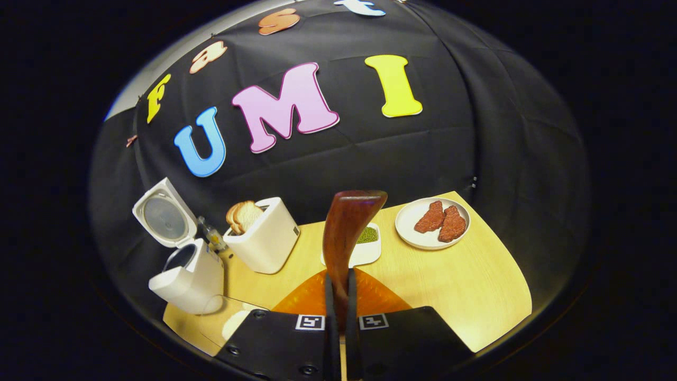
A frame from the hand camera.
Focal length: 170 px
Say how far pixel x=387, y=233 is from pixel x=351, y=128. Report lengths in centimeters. 39.2 cm
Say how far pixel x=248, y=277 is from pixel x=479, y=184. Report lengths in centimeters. 98.9 cm
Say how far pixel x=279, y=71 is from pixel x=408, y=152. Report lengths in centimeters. 58.8 cm
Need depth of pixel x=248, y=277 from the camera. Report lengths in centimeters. Approximately 40.3 cm.
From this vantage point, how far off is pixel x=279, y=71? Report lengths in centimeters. Pixel x=279, y=71 sits about 42.9 cm away.
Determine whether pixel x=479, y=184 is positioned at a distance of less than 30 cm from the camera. nope
